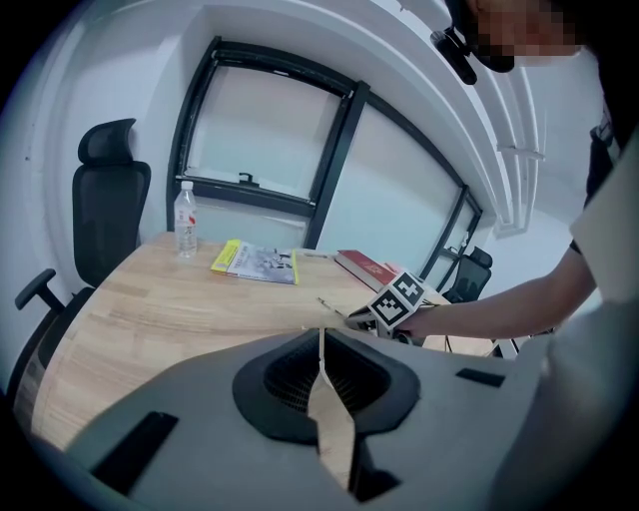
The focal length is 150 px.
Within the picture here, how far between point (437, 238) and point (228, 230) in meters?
2.273

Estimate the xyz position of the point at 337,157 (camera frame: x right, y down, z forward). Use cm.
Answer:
(10.8, -58.9, 81.3)

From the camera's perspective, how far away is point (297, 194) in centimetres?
94.4

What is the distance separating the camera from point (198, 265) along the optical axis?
0.377m

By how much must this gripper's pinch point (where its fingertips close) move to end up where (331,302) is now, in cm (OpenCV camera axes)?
(2.8, 9.2, 32.6)

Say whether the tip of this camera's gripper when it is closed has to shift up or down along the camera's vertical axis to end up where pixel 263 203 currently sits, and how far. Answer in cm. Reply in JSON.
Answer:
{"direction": "up", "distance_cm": 36.8}

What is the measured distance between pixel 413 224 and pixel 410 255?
41.0cm

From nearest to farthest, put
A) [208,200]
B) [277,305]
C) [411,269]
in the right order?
[277,305] → [208,200] → [411,269]

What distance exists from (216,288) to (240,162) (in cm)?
78.3

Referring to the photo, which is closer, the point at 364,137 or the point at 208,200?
the point at 208,200

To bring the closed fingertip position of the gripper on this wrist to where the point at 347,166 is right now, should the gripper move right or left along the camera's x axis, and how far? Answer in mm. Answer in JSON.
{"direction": "right", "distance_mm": 186}

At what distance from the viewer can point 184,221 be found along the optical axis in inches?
13.19

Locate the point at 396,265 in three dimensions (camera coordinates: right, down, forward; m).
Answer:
(0.510, 0.077, 0.934)

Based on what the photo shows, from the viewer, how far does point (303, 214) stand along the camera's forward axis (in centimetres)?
97.3

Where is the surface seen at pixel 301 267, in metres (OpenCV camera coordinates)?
(-0.072, 0.051, 0.566)

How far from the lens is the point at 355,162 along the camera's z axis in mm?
954

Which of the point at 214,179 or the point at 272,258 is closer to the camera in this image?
the point at 272,258

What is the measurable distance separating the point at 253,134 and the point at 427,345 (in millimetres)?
1251

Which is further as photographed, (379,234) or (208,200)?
(379,234)

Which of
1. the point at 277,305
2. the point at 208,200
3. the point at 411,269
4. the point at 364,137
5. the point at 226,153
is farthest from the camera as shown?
the point at 411,269

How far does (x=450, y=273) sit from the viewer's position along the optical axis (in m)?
2.154

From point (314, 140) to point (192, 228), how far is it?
2.779 feet

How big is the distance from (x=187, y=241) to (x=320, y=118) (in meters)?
0.980

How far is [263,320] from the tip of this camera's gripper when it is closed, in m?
0.255

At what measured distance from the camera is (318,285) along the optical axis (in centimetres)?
49.3

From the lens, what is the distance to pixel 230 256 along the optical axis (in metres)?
0.449

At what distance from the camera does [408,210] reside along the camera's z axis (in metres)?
1.300
